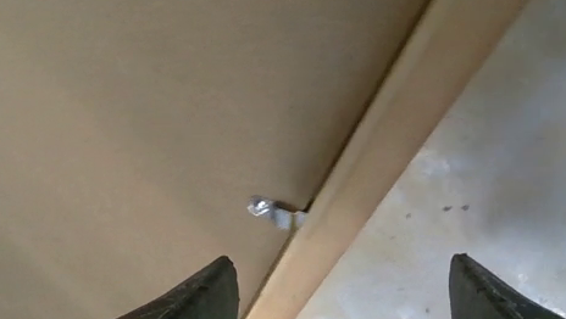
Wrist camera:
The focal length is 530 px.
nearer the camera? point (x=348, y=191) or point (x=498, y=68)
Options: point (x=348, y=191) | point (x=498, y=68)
point (x=498, y=68)
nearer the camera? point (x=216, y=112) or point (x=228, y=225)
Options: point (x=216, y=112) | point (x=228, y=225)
point (x=216, y=112)
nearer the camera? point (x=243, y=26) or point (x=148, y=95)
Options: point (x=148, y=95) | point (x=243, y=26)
point (x=243, y=26)
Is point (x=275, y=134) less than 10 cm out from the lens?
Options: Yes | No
No
